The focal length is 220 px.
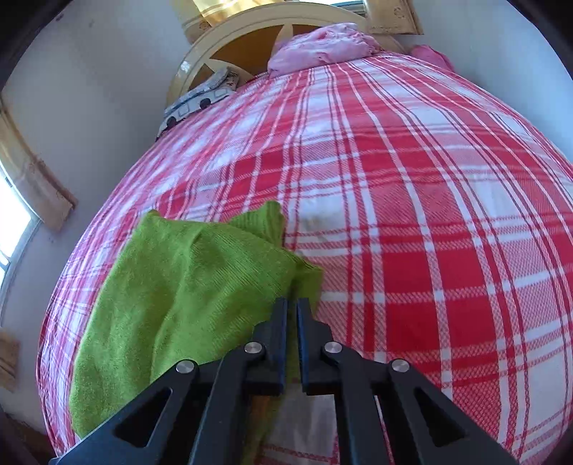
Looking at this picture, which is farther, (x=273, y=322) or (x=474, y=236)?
(x=474, y=236)

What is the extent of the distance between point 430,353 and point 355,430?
89 millimetres

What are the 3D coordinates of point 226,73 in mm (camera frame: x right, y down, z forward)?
(-411, -1147, 1082)

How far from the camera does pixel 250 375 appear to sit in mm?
64

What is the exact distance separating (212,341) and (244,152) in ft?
1.031

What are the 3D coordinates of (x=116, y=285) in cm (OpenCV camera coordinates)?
(-15.6, 3.4, 15.4)

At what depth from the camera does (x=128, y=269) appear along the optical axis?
0.539 ft

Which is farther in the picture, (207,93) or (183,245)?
(207,93)

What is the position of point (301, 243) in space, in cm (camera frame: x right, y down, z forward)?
(1.0, -0.3, 18.2)

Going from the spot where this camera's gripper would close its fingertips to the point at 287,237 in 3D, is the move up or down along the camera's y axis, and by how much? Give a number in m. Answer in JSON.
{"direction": "up", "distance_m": 0.045}

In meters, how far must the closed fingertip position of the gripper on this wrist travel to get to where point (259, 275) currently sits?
0.027

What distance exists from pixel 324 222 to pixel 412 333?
4.48 inches

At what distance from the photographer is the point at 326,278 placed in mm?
153

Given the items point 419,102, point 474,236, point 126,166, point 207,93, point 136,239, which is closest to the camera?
point 474,236

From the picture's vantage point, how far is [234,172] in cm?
29.5

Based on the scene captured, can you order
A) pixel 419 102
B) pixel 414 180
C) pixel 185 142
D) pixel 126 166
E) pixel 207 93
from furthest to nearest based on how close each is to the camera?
pixel 126 166
pixel 207 93
pixel 185 142
pixel 419 102
pixel 414 180

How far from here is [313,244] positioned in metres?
0.176

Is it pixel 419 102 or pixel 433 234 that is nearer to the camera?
pixel 433 234

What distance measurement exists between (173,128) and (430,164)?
138.7 cm

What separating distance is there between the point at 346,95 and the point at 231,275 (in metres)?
0.434

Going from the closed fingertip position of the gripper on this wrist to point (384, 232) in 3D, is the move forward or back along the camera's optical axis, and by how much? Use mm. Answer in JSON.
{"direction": "forward", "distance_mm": 27}

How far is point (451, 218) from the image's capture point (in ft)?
0.455

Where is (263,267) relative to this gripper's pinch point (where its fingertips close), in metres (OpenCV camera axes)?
(-0.016, -0.024, 0.004)

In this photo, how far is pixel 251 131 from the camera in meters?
0.401

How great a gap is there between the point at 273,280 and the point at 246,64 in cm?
161.3

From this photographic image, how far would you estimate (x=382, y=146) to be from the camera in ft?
0.713

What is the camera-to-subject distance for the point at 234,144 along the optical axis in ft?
1.264
